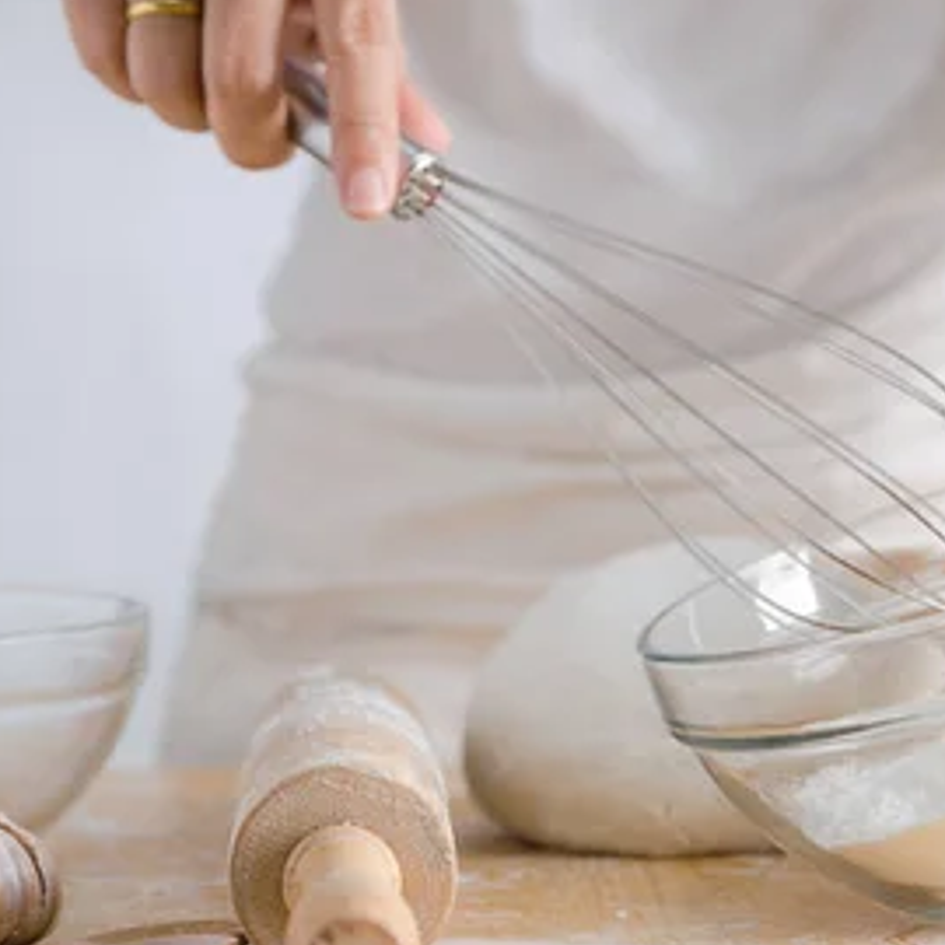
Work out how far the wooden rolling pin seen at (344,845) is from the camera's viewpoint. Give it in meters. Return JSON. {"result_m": 0.88}
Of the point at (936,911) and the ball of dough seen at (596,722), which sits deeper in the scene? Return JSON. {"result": "ball of dough seen at (596,722)"}
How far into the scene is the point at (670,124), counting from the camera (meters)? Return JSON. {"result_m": 1.37}
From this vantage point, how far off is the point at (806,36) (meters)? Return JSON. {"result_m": 1.36}
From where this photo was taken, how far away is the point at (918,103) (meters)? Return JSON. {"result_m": 1.36}
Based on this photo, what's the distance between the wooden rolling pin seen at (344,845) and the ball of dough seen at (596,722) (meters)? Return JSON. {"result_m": 0.23}
